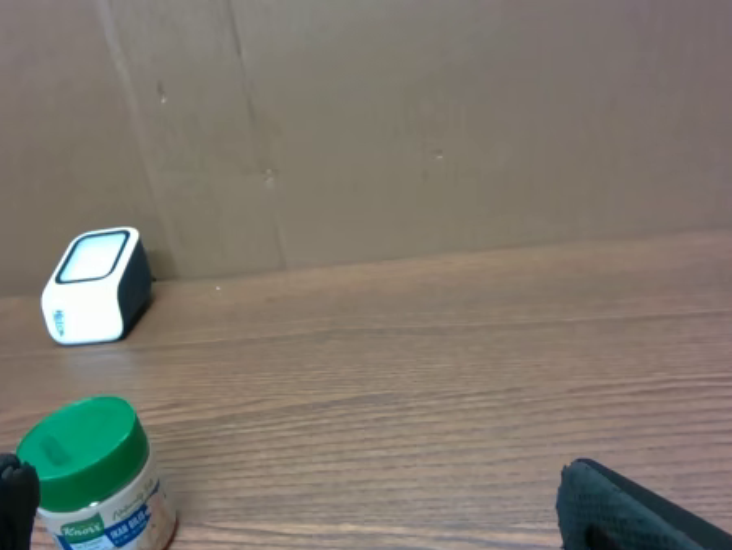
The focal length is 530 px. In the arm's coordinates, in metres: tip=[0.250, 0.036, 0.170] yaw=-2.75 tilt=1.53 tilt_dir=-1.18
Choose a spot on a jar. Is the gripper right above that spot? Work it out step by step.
Jar: at (104, 511)
Going straight down, the gripper lands: below the image
Gap right in the image ≈ -0.131 m
Gap up in the image ≈ 0.122 m
Image right, in the arm's axes = (cos(yaw), sin(yaw)) = (cos(-2.75), sin(-2.75)) = (-0.924, -0.382)
Image up, in the arm's axes = (-sin(yaw), cos(yaw)) = (0.382, -0.924)
Move = gap right · image right + gap up · image up = -0.131 · (-0.924, -0.382) + 0.122 · (0.382, -0.924) = (0.168, -0.063) m
New position = tip + move = (0.250, 0.036) + (0.168, -0.063) = (0.418, -0.027) m
Length of the move = √(0.168² + (-0.063)²) = 0.179 m
Lined up (within 0.02 m)? 0.179 ≥ 0.02, so no
